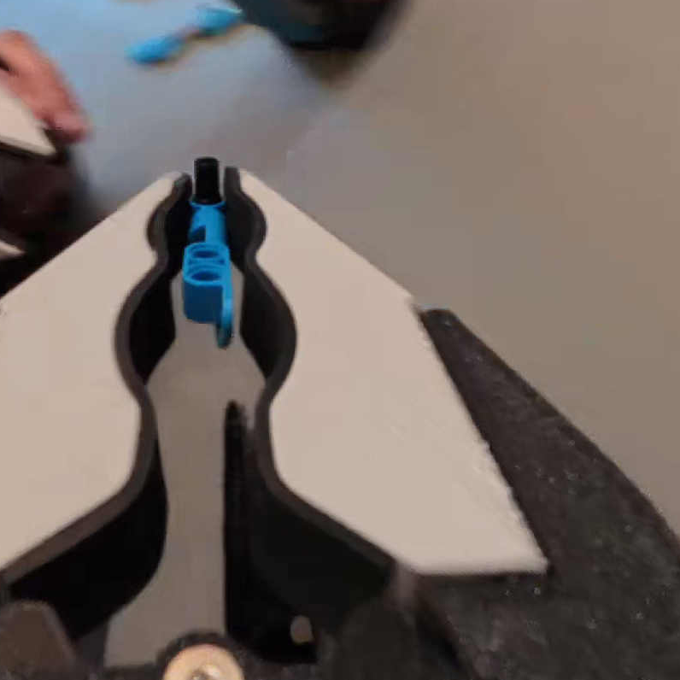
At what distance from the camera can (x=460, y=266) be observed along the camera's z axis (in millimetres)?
208

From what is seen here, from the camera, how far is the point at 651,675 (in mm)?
66

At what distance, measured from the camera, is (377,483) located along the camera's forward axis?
76 millimetres

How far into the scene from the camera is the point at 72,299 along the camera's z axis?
91mm

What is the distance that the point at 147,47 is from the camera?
36.0 cm

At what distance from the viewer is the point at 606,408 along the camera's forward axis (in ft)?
0.572
